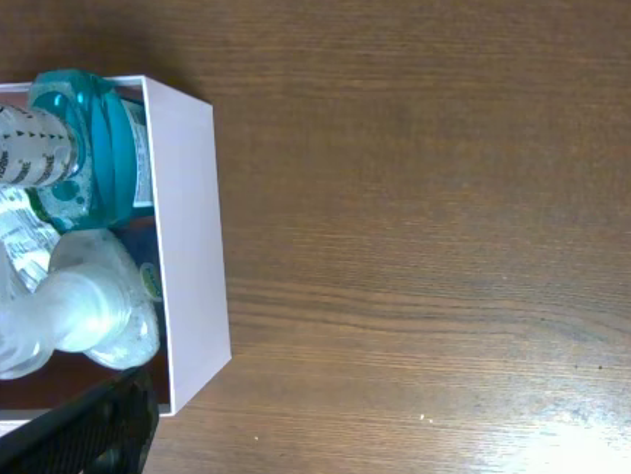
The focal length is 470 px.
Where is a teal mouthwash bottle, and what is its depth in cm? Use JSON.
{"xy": [63, 148], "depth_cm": 20.0}
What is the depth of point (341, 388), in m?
0.36
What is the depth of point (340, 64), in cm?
34.0
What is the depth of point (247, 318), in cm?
35.6
